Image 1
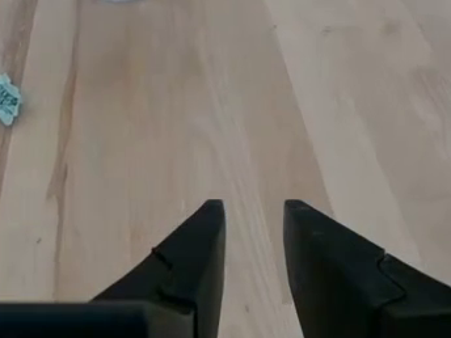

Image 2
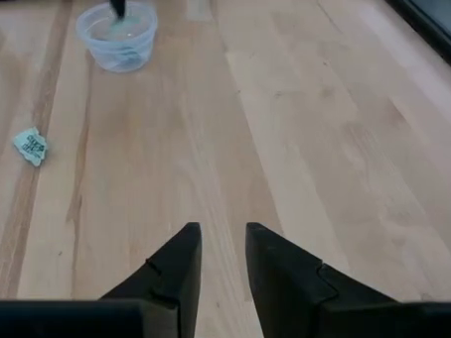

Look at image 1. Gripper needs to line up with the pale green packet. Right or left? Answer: left
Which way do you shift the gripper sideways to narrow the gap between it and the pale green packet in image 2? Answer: left
